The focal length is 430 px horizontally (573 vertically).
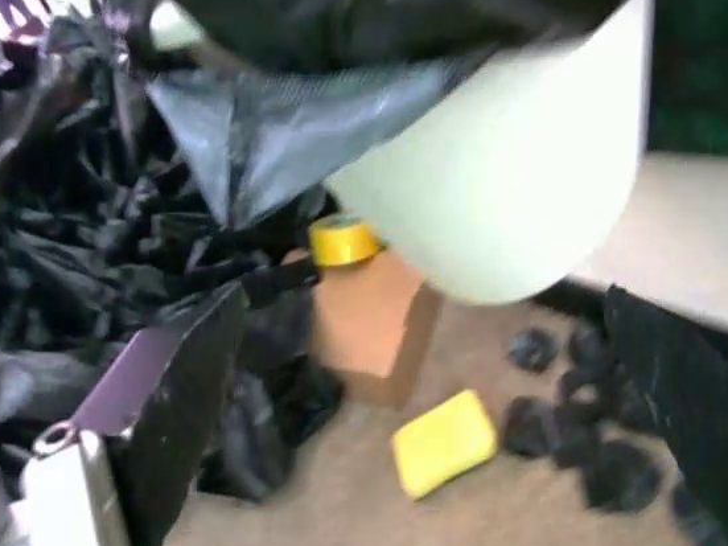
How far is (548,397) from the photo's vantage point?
511mm

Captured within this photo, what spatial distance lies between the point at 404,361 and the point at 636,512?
29.1cm

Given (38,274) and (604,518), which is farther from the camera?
(38,274)

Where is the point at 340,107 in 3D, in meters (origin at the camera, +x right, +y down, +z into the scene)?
(-0.008, -0.041, 0.144)

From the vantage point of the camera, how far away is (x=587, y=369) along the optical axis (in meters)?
0.51

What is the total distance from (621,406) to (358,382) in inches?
12.62

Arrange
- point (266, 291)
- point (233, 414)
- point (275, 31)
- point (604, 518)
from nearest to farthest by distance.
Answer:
point (275, 31) < point (604, 518) < point (233, 414) < point (266, 291)

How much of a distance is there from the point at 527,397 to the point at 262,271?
1.513 ft

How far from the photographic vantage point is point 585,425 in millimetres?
465

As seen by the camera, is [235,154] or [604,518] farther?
[604,518]

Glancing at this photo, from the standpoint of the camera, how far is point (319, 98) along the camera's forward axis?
0.15 metres

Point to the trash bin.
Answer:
(514, 195)

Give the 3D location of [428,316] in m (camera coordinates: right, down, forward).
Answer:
(0.097, 0.049, 0.644)

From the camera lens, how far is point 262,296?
0.71 meters

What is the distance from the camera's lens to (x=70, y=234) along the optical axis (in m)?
0.75

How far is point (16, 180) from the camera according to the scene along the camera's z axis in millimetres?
729

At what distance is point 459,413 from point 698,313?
10.41 inches

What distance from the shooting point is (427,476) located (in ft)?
1.58
